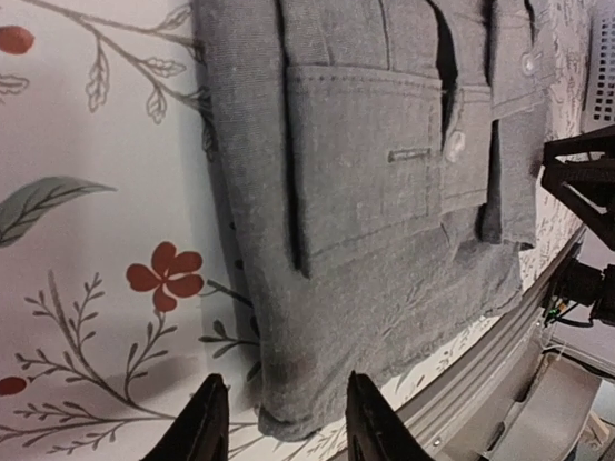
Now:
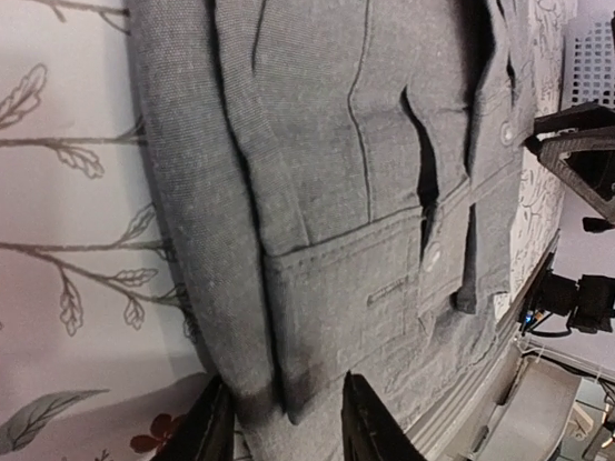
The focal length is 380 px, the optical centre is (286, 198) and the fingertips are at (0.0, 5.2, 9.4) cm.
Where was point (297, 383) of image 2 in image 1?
[313, 222]
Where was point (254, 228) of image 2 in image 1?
[278, 35]
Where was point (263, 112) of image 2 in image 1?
out of view
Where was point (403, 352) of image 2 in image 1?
[426, 258]
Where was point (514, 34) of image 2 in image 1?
out of view
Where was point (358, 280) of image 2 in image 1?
[379, 122]
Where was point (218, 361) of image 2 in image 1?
[230, 166]
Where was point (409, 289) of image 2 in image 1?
[432, 164]
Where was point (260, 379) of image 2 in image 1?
[272, 199]
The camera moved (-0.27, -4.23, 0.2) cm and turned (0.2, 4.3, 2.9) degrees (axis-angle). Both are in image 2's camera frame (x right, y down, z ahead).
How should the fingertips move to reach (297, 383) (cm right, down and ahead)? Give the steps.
Same point in image 1: (313, 222)
Lens distortion: too large to triangulate
Depth by eye ≈ 9.2 cm
Right of the camera ≈ 0.3 cm
Down from the camera ≈ 4.9 cm
From the fingertips = (right, down, depth) - fingertips = (0.3, 4.9, 9.2) - (0.0, 5.2, 9.4) = (0.3, -0.3, -0.2) cm
Between the fingers? yes
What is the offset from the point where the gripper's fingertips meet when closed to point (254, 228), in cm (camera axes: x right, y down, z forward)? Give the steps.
Same point in image 1: (278, 35)
Lens distortion: small
Corrected for the turn = (278, 35) rotated by (-0.2, -4.3, -2.9) degrees = (241, 37)
Shift in y = 37 - 228 = -191 px
Pixels from centre = 37 - 198 = -161 px
Depth = (focal length × move down - pixels from centre × move ahead) / shift = (380 × (-4.23) - (-161) × 0.2) / (-191) = (-1607.4 - (-32.2)) / (-191) = -1575.2 / (-191) = 8.2 cm
Right of the camera = (x - centre x) × depth / focal length = (254 - 286) × 8.2 / 380 = -0.7 cm
Down from the camera = (y - centre y) × depth / focal length = (228 - 198) × 8.2 / 380 = 0.6 cm
From the fingertips = (right, down, depth) - fingertips = (-0.7, 0.6, 8.2) - (0.0, 5.2, 9.4) = (-0.7, -4.6, -1.2) cm
Between the fingers? no
